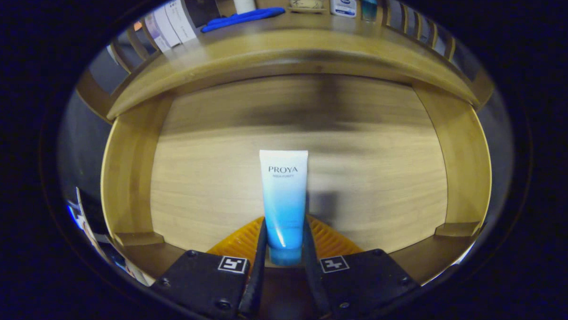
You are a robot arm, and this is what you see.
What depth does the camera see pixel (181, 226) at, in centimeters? about 16.4cm
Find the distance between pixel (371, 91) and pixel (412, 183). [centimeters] about 18.0cm
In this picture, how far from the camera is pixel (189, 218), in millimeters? about 167mm
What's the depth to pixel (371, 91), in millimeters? about 202mm
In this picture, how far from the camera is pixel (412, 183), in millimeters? about 148mm
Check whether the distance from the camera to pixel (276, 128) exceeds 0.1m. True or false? true
